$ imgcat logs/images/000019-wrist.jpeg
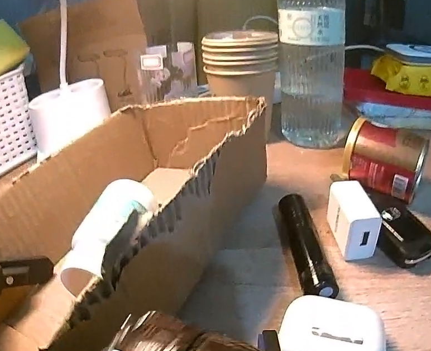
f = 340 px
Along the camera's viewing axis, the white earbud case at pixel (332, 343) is 0.129 metres out.
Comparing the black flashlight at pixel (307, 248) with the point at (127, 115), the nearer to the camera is the black flashlight at pixel (307, 248).
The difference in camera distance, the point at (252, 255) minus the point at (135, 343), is 0.133 metres.
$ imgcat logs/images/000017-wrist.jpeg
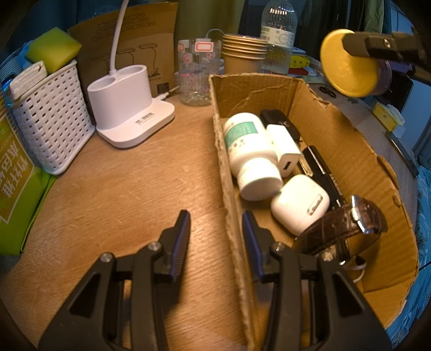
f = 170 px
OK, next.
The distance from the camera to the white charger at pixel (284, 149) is 0.130 metres.
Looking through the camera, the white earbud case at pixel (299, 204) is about 0.113 metres away.
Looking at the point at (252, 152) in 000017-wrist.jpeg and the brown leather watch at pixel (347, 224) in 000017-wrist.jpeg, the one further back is the point at (252, 152) in 000017-wrist.jpeg.
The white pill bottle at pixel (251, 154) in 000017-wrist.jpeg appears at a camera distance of 0.120 metres.
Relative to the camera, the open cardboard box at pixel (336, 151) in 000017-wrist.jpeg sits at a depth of 0.134 metres.
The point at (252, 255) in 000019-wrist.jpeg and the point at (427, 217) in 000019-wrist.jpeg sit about 0.145 metres from each other.
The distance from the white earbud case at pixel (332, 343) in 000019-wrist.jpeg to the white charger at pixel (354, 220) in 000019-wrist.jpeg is 0.083 metres.
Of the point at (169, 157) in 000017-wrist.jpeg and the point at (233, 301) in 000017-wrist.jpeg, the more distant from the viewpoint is the point at (169, 157) in 000017-wrist.jpeg.
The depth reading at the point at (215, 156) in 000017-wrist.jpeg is 0.173 metres.
